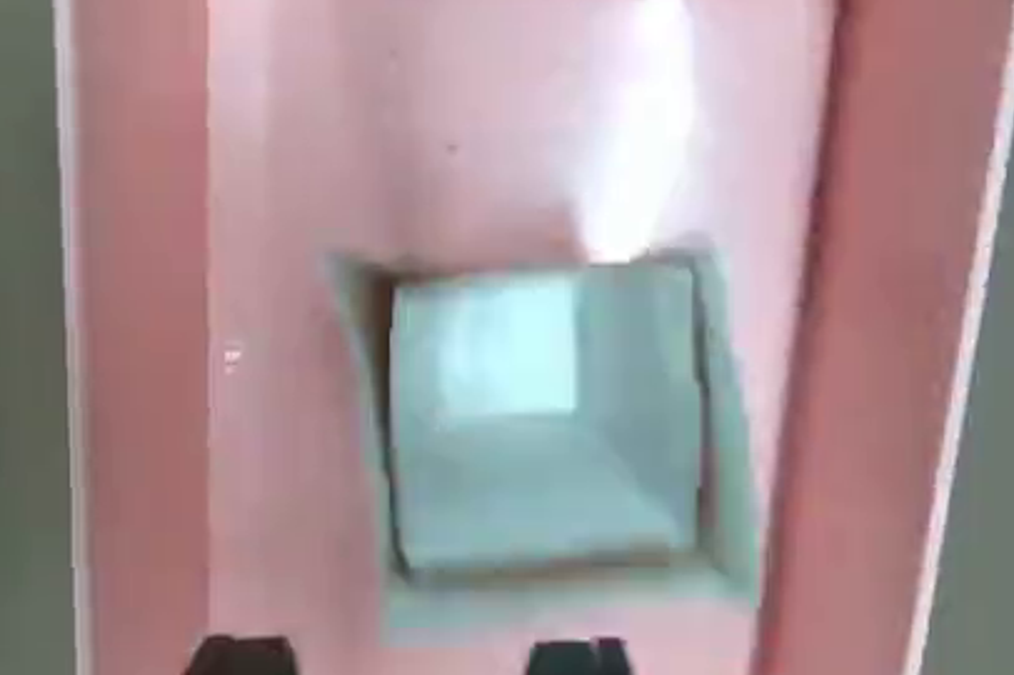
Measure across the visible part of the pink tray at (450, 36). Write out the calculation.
Actual span ≈ 23.5 cm
Edge pixels: (71, 347), (961, 399)
Apparent span = sqrt((961 - 71)^2 + (399 - 347)^2) = 892 px
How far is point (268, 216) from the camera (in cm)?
34.4
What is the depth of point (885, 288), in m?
0.30
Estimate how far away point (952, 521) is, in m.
0.37
